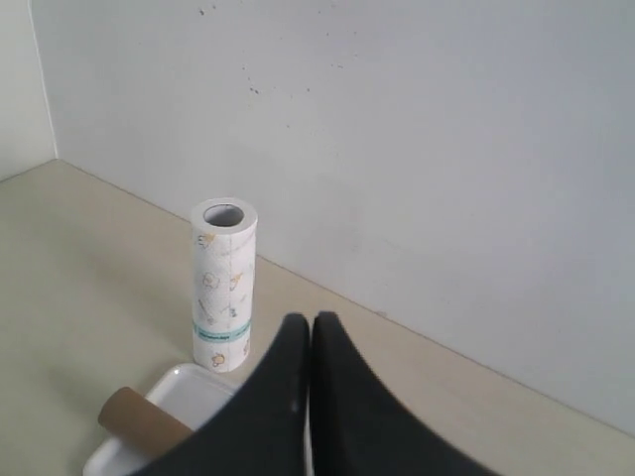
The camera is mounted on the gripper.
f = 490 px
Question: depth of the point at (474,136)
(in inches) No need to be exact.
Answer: about 24in

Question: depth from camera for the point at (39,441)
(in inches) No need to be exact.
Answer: about 24in

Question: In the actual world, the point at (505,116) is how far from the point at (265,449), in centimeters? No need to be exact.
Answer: about 59cm

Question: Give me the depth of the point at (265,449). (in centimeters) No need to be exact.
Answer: about 6cm

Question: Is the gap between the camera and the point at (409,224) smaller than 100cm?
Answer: yes

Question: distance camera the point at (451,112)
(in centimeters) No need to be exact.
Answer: about 61cm

